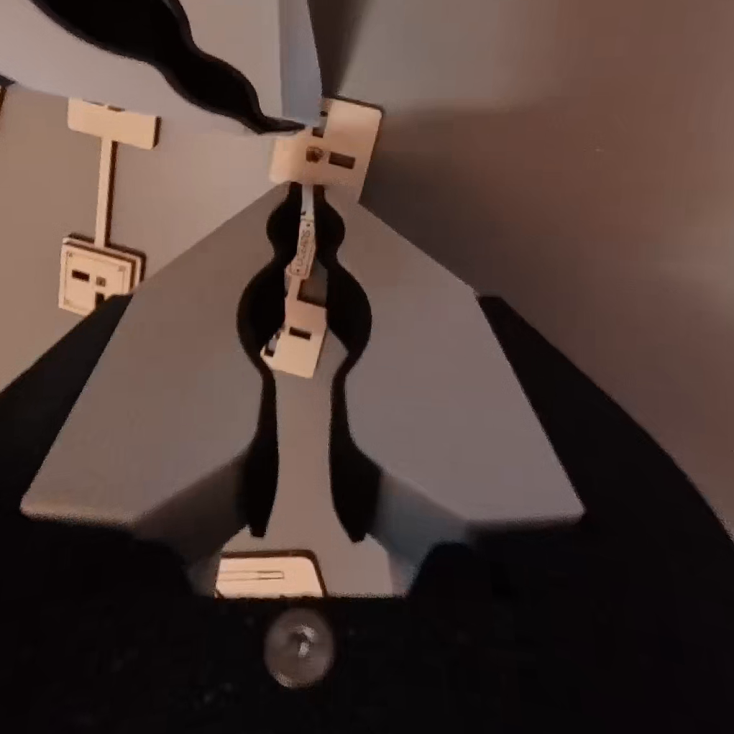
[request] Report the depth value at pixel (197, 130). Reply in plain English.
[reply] It's roughly 14 cm from the lens.
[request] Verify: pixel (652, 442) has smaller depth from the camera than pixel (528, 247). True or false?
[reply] true
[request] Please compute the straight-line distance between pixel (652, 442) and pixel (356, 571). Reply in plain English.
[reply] Just about 17 cm.
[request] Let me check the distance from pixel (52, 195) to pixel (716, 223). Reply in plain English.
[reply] They're about 18 cm apart.
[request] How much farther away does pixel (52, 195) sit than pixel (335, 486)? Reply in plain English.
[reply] 7 cm behind.
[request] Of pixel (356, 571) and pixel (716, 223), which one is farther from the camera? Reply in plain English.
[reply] Pixel (356, 571) is further.
